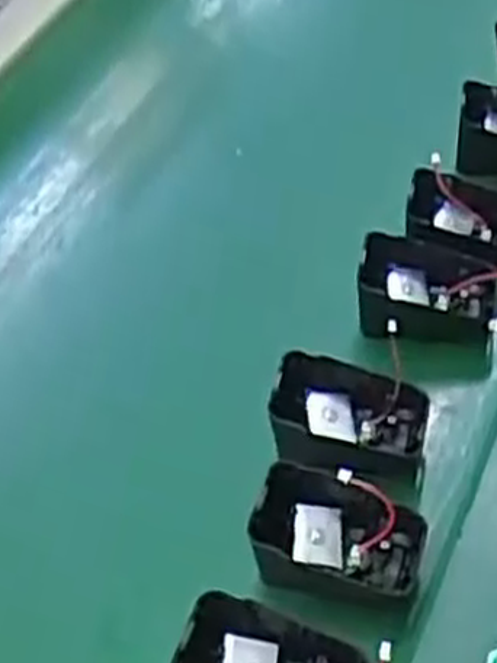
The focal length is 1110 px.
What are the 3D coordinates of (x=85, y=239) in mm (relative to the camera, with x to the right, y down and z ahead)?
(-95, -53, 662)

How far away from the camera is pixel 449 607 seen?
448 mm

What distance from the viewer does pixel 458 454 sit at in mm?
500

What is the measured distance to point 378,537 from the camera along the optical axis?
44.9 cm

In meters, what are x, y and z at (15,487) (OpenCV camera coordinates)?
(-0.125, 0.085, 0.599)

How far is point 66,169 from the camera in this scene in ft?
2.243

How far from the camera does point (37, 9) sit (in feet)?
2.972

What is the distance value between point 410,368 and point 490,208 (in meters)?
0.108

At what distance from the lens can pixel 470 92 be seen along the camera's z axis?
63.0 cm

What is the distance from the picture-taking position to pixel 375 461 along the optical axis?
478 millimetres

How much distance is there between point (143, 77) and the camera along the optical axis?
102.8cm

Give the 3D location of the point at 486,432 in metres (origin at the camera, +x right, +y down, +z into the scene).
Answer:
(0.109, 0.046, 0.502)

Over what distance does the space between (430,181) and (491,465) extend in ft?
0.538

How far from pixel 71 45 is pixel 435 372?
21.30 inches

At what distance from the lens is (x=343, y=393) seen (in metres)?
0.504
